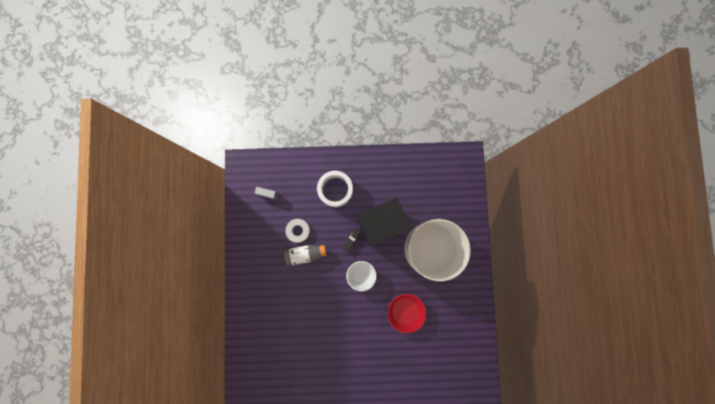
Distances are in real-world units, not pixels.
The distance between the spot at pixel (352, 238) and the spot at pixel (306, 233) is 5.2 inches.
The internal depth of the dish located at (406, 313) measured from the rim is 1.0 inches.
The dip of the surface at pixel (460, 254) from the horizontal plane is 88 degrees.
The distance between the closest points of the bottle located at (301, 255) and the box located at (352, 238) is 1.8 inches.
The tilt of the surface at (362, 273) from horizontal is 1 degree.
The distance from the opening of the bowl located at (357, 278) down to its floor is 1.3 inches.
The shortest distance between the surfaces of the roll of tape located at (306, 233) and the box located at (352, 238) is 4.0 inches.
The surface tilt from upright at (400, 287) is 90 degrees.
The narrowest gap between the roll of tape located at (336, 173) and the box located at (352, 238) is 2.9 inches.
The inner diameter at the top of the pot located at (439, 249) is 6.0 inches.
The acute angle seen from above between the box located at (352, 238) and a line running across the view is 57 degrees.
